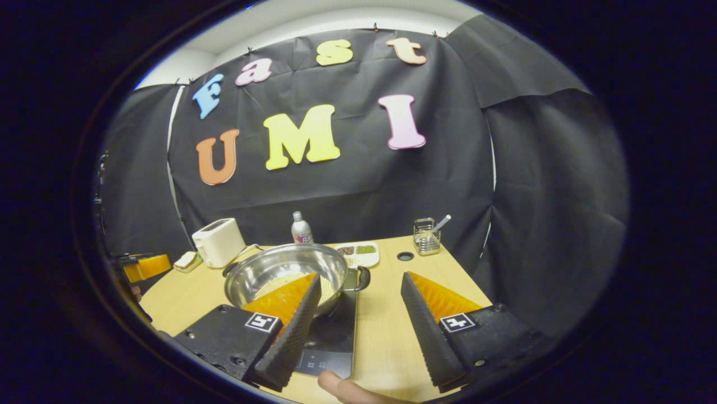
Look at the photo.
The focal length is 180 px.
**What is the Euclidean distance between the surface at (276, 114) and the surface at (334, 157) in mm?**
395

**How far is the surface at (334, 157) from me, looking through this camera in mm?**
766

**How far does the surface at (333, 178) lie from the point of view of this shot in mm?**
779

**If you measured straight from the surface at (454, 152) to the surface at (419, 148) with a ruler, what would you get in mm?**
173

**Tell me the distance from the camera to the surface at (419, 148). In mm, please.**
732

